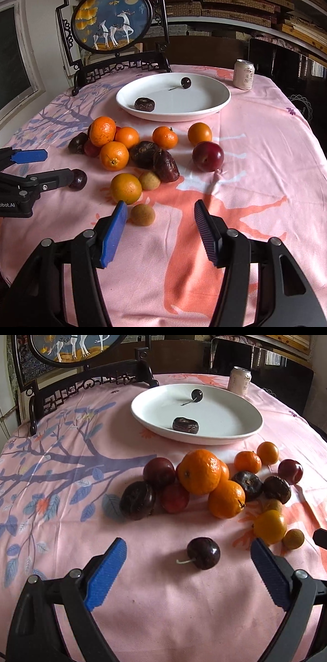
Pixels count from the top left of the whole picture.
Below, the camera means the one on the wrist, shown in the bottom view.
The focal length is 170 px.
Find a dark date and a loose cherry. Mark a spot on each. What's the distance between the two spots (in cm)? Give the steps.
Dark date: pixel (185, 425), depth ≈ 24.6 cm
Loose cherry: pixel (204, 553), depth ≈ 13.8 cm
Gap in the image plane ≈ 15.5 cm
Depth gap = 24.6 − 13.8 = 10.8 cm
Distance = √(gap in the image plane² + depth gap²) = √(15.5² + 10.8²) = 18.9 cm
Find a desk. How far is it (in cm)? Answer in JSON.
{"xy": [160, 620], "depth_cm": 11.4}
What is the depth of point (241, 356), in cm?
195.9
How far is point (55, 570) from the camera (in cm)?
12.3
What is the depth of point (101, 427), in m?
0.272
